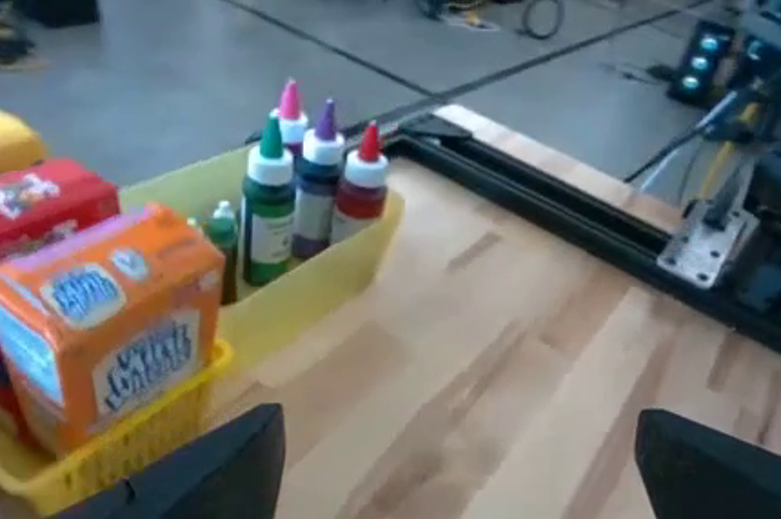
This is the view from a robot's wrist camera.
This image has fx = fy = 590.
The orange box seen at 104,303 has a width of 3.4 in.
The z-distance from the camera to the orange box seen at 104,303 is 7.9 in.
